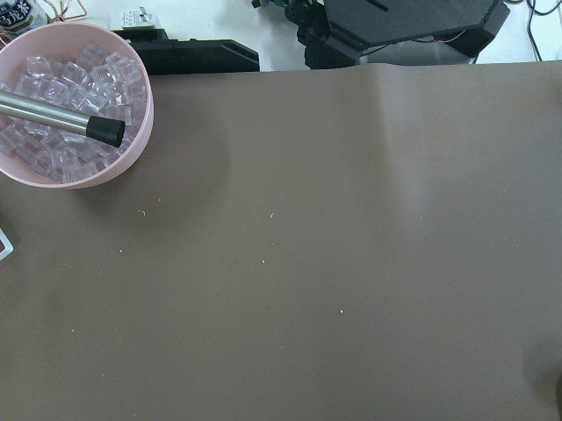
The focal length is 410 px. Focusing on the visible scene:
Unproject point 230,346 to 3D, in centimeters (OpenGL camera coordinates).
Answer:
(-6.2, -16.2, -49.4)

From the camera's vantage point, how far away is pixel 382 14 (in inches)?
22.12

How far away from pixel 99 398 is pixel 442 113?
563mm

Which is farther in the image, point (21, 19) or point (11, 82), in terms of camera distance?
point (21, 19)

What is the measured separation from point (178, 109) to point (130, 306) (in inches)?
10.44

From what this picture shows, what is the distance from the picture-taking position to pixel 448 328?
498 mm

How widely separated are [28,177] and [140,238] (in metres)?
0.14

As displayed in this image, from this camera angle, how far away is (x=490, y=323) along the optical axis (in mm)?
499

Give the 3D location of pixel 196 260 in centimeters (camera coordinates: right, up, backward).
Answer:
(-10.7, -6.1, -51.4)

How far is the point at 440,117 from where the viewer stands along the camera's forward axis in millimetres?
550

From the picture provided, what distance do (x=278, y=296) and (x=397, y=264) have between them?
15.4 cm

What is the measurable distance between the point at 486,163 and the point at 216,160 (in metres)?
0.36

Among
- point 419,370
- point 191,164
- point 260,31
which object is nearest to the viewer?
point 419,370

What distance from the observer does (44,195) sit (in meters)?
0.53

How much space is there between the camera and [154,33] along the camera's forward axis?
630 mm

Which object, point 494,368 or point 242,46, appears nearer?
point 494,368

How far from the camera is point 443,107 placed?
1.815 ft

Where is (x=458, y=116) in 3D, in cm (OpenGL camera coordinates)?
(23.9, 13.1, -55.1)

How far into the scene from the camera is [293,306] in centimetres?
50.3

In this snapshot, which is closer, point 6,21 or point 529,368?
point 529,368

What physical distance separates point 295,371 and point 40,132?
415 millimetres

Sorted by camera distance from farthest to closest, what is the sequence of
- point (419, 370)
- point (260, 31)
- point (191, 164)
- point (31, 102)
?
point (260, 31), point (191, 164), point (419, 370), point (31, 102)

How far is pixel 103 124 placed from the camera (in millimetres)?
460
